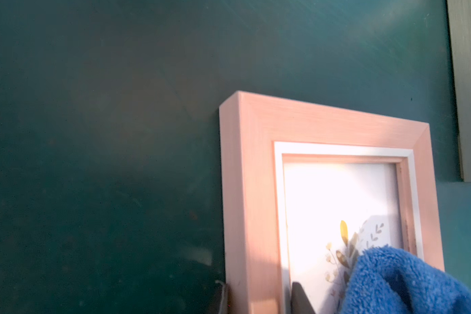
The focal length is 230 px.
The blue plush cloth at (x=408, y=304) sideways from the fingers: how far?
Right by 6.8 cm

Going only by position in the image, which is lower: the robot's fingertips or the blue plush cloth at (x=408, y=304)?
The blue plush cloth at (x=408, y=304)

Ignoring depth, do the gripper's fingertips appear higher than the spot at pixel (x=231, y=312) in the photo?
Yes

